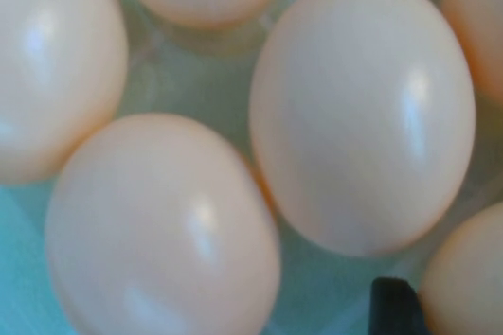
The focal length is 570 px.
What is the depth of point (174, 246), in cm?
10.2
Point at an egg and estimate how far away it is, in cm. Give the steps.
Position in the image: (163, 251)
Opposite edges: (61, 303), (262, 195)
Size in pixels = √((262 − 61)² + (303 − 195)²) = 228 px
Physical size ≈ 4.2 cm
Depth = focal length × physical size ÷ size in pixels = 570 × 4.2 ÷ 228 = 10.5 cm
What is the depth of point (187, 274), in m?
0.102
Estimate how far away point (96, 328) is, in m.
0.105
